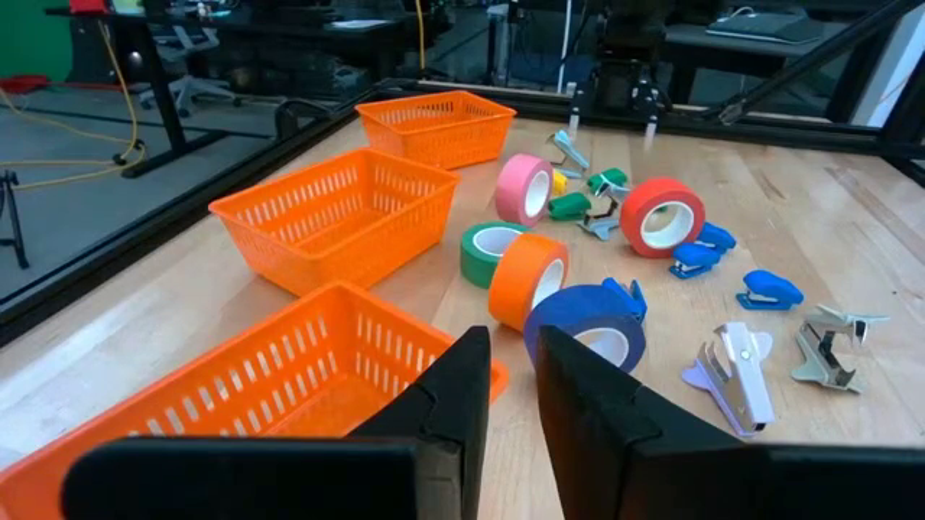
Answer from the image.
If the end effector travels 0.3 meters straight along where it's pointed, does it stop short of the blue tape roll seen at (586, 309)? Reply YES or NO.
NO
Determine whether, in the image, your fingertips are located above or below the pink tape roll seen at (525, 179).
below
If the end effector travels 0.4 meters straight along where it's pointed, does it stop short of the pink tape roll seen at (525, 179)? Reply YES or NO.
NO
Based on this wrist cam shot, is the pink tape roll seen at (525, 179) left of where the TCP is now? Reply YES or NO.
NO
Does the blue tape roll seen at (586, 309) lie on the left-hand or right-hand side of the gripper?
right
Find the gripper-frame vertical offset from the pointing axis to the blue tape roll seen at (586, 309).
0.046 meters down
